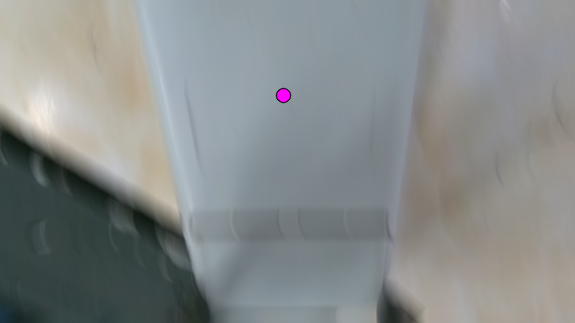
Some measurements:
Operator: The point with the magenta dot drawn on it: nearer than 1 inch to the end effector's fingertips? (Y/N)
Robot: N
